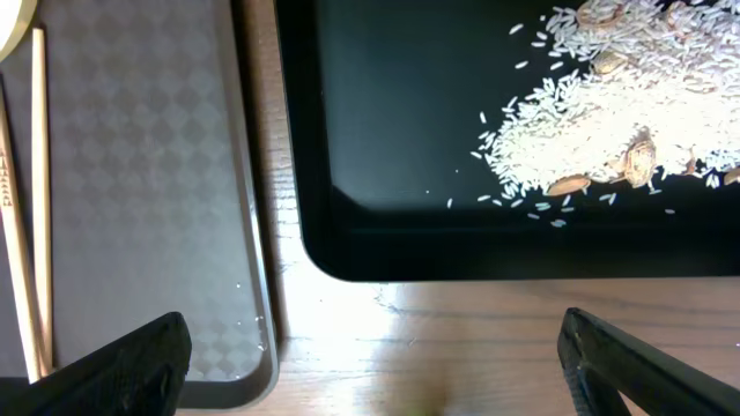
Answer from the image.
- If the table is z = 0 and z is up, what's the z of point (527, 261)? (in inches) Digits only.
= 1.1
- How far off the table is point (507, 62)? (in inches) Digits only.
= 0.0
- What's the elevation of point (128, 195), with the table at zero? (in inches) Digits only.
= 0.0
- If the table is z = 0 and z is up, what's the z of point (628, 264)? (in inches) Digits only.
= 1.2
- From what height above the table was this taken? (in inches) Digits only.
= 8.1
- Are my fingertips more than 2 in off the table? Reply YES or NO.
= YES
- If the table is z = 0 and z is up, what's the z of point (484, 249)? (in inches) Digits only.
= 0.7
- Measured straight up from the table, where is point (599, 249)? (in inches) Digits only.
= 0.7
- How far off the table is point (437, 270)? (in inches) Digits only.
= 1.4
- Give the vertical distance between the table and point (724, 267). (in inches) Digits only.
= 1.4
